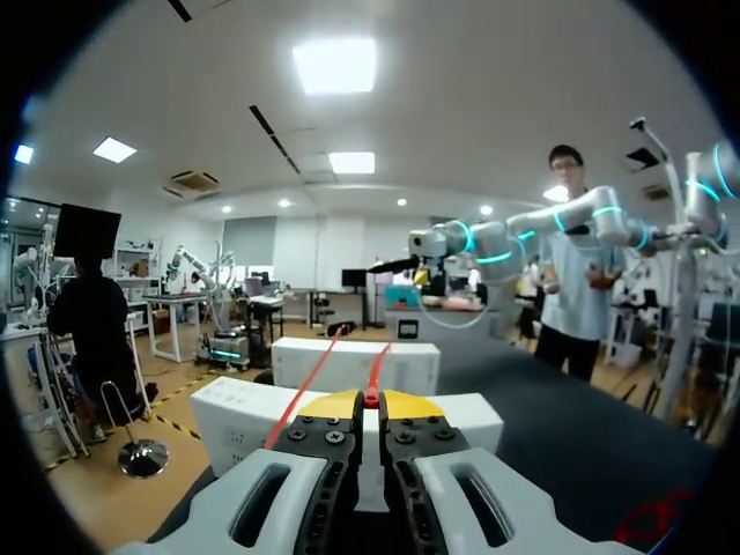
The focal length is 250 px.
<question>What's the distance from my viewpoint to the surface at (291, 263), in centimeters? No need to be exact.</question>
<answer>489 centimeters.</answer>
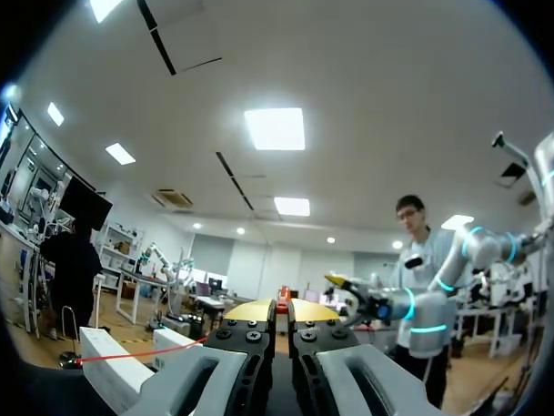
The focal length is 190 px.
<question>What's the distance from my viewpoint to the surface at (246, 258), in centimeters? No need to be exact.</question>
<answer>525 centimeters.</answer>
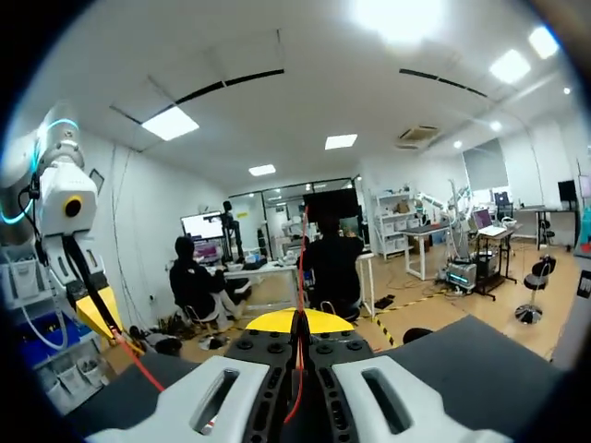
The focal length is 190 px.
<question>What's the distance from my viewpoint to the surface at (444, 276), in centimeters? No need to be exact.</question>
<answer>209 centimeters.</answer>
